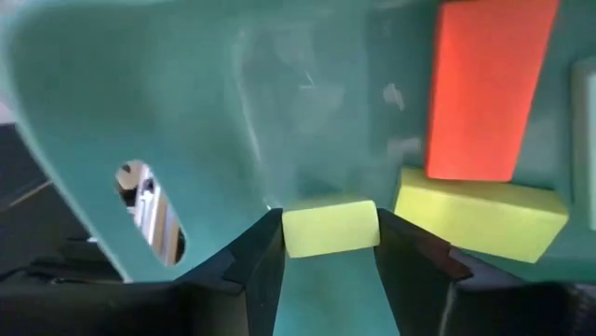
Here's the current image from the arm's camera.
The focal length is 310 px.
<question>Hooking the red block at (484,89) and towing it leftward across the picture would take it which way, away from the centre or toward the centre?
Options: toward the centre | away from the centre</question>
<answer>toward the centre</answer>
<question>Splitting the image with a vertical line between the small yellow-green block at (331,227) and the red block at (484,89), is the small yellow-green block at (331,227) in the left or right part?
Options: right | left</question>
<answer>left</answer>
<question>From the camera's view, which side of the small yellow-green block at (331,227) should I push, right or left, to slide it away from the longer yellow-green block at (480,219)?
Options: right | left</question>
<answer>right</answer>
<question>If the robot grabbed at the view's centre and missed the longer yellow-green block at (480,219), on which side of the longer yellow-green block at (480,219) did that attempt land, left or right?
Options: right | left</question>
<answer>left</answer>
